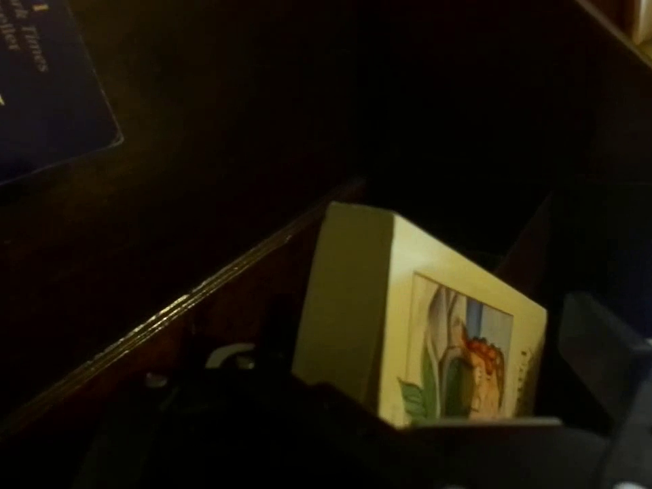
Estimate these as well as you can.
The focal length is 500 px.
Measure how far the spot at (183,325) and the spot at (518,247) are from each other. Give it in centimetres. Looks like 20.2 centimetres.
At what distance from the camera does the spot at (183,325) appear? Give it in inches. About 11.0 inches from the camera.
